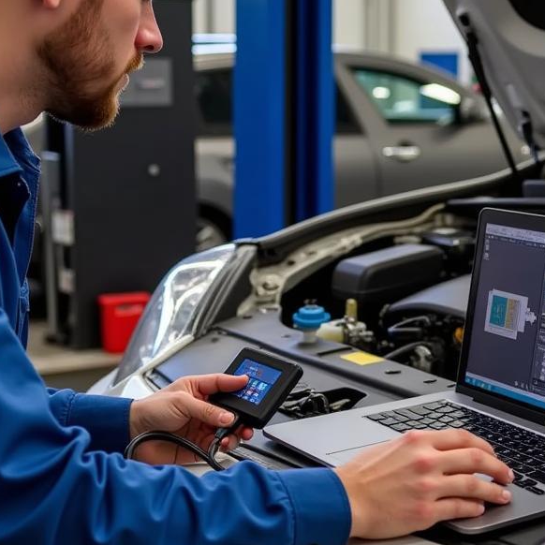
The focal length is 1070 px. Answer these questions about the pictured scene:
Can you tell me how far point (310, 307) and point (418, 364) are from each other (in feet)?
0.78

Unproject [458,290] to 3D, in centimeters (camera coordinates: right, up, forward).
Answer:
(35, -4, 202)

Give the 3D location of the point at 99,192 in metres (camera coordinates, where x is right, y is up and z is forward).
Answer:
(-0.78, 0.36, 4.86)

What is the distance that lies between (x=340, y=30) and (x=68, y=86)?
13225mm

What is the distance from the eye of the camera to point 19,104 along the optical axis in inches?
52.0

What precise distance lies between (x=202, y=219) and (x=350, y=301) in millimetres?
3601

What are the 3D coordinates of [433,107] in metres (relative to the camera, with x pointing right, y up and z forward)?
(0.92, 0.95, 6.03)

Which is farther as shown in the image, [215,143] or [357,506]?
[215,143]

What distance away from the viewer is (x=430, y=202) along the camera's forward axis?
2.62 m

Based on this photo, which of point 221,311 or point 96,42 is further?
point 221,311

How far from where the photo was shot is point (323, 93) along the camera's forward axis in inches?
162

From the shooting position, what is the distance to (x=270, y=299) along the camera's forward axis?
2.25 meters

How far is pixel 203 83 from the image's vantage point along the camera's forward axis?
568 centimetres

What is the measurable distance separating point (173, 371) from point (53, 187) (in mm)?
3310

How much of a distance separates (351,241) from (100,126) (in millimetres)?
1090

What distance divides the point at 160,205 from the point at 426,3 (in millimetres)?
10009

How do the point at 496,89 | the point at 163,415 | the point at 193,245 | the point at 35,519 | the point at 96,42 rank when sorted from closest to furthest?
the point at 35,519 < the point at 96,42 < the point at 163,415 < the point at 496,89 < the point at 193,245

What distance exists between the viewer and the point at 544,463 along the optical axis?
1388 mm

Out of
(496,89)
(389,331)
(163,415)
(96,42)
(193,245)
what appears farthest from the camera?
(193,245)

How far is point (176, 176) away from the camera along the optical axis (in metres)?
5.00

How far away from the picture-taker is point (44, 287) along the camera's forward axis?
558 centimetres

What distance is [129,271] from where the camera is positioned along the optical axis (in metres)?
4.98

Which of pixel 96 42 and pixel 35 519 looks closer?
pixel 35 519
